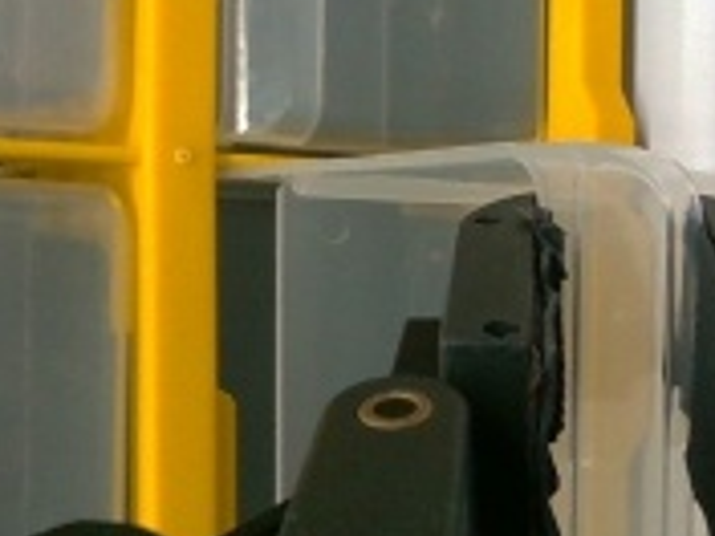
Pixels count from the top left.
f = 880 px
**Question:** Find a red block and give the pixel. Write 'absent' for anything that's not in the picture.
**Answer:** absent

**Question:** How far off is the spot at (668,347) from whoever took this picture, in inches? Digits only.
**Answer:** 4

